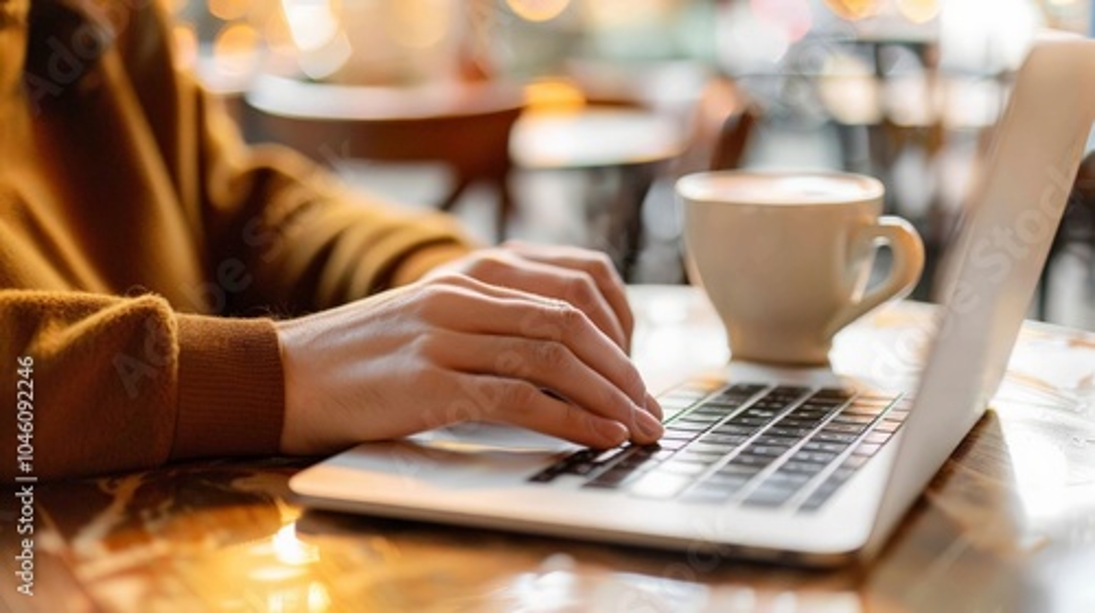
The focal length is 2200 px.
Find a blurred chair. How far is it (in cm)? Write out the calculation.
Location: (399, 128)
Endpoints: (246, 99), (509, 145)
Span in the image = √((509 − 246)² + (145 − 99)²) = 267 px
Actual span ≈ 39.5 cm
Depth = focal length × actual span ÷ span in the image = 2200 × 39.5 ÷ 267 = 325.5 cm
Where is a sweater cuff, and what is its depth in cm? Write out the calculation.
Location: (228, 388)
Endpoints: (226, 454), (231, 320)
Span in the image = √((231 − 226)² + (454 − 320)²) = 134 px
Actual span ≈ 6.4 cm
Depth = focal length × actual span ÷ span in the image = 2200 × 6.4 ÷ 134 = 105.1 cm
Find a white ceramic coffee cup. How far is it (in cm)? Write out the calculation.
Location: (791, 257)
Endpoints: (686, 241), (918, 274)
Span in the image = √((918 − 686)² + (274 − 241)²) = 234 px
Actual span ≈ 12.9 cm
Depth = focal length × actual span ÷ span in the image = 2200 × 12.9 ÷ 234 = 121.3 cm
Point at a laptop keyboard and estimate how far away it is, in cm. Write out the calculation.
Location: (745, 447)
Endpoints: (531, 478), (898, 425)
Span in the image = √((898 − 531)² + (478 − 425)²) = 371 px
Actual span ≈ 17.2 cm
Depth = focal length × actual span ÷ span in the image = 2200 × 17.2 ÷ 371 = 102.0 cm
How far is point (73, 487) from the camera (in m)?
1.023
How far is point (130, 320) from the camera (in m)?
1.032
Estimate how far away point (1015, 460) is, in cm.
104.4
